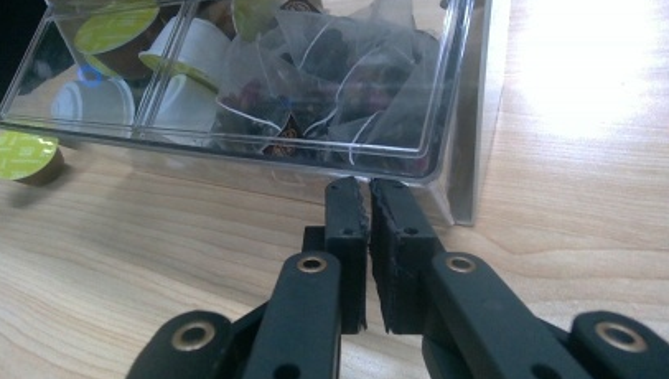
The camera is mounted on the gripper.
Is the camera more than 30 cm away from pixel (516, 149)?
=> No.
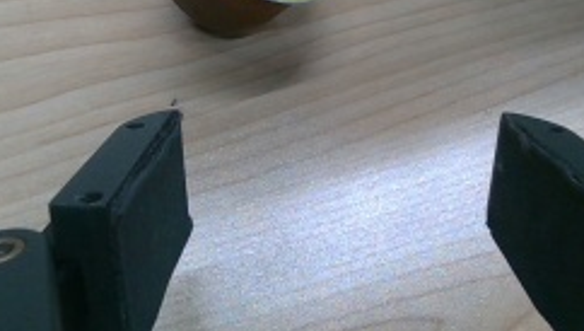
Is the camera more than 10 cm away from pixel (203, 170)?
=> Yes.
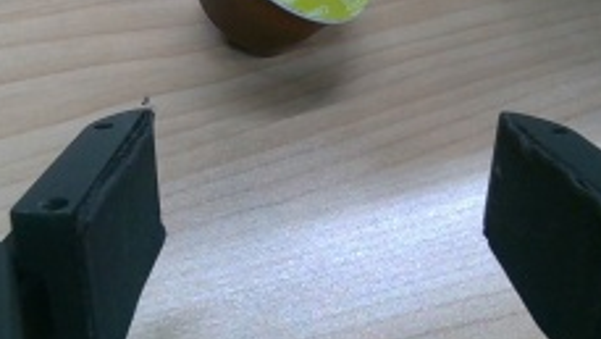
Is the camera more than 8 cm away from pixel (589, 72)?
=> Yes.
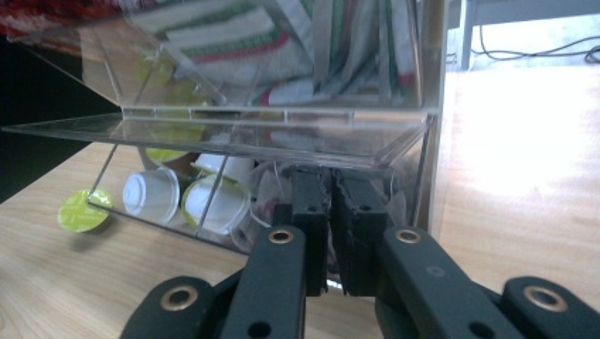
Is the camera more than 10 cm away from pixel (495, 287)?
=> Yes.
